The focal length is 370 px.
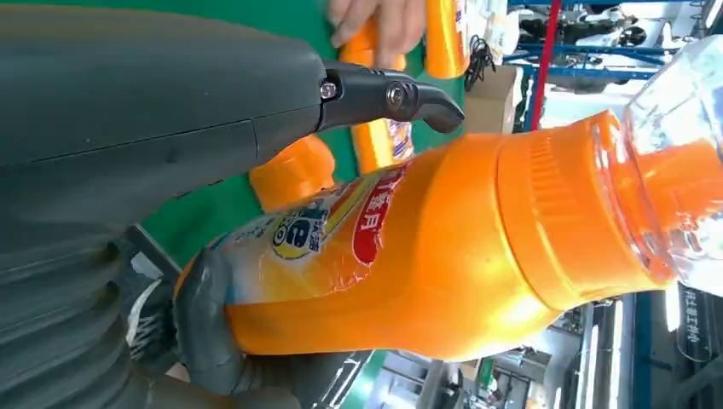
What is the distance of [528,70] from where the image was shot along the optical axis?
2408 mm

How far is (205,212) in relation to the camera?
0.946 ft

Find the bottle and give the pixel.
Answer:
[443,247]

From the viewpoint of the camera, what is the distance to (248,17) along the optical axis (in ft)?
0.950
